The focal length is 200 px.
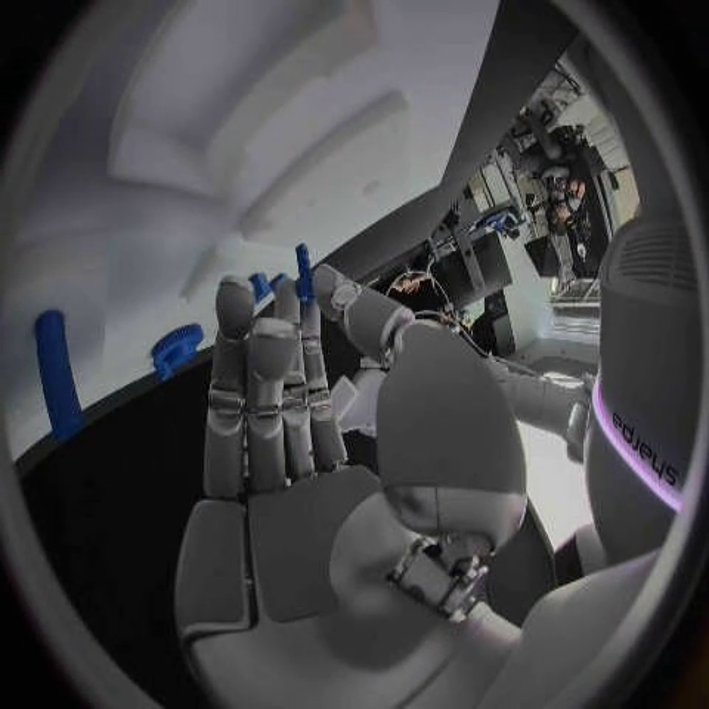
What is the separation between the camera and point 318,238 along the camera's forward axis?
18.1cm

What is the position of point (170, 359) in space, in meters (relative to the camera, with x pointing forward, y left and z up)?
(0.167, 0.197, -0.005)

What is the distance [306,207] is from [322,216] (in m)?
0.027

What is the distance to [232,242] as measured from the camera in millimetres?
109

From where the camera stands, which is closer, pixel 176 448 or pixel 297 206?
pixel 297 206

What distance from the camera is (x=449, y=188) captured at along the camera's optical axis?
0.221 meters

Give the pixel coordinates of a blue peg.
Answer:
[303, 272]

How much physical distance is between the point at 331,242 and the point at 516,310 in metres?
3.658

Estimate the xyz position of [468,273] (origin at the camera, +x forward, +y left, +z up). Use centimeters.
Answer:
(109.9, -76.6, 41.0)

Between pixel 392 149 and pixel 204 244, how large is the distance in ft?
0.415

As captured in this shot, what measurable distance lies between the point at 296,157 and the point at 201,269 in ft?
0.292

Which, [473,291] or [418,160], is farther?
[473,291]

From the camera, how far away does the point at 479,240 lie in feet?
3.541

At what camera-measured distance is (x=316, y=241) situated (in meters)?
0.186

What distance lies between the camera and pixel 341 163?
9.4 centimetres

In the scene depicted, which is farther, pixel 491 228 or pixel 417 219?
pixel 491 228

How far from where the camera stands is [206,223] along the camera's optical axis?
8.0cm

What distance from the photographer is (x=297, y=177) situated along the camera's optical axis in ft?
0.292
